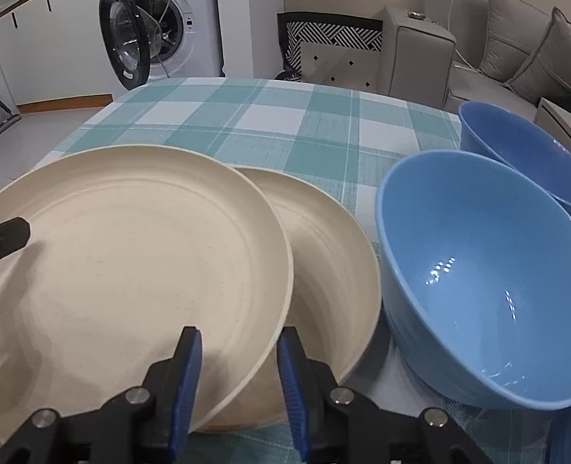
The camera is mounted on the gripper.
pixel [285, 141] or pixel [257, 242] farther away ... pixel [285, 141]
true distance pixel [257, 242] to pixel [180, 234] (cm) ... 5
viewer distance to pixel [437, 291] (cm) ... 20
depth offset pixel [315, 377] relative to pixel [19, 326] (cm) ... -3
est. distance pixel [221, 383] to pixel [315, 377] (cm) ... 5
